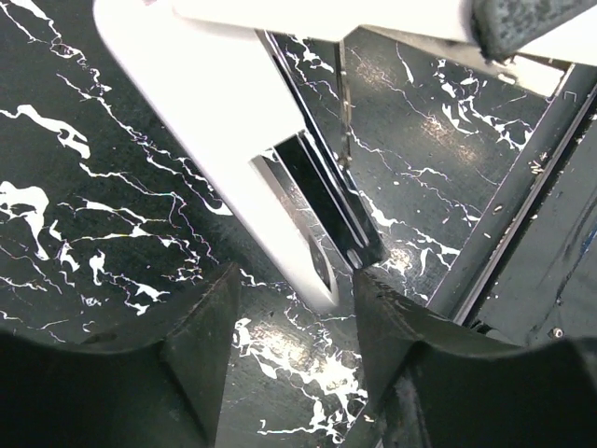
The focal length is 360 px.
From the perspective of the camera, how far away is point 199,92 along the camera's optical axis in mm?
81

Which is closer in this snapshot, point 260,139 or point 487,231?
point 260,139

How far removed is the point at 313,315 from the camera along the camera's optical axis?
0.924ft

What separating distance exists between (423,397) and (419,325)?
0.084 feet

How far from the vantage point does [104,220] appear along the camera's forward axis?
0.819 ft

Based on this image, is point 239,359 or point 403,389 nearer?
point 403,389

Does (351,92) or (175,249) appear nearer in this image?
(175,249)

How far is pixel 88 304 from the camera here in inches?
9.75

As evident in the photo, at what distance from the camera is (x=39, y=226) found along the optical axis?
0.791ft

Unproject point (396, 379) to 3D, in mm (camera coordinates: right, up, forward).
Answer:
(20, -32, 76)

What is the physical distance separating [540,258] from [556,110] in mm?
137

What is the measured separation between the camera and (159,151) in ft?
0.84

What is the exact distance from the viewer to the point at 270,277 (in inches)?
10.79

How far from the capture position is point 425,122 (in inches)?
11.81

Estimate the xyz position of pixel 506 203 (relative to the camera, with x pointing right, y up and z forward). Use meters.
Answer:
(0.183, 0.021, 0.320)

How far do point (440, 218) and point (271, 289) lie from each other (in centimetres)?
15.2

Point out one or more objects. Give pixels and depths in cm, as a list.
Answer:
- stapler (215,121): 8.4 cm

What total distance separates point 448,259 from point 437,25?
0.26 m
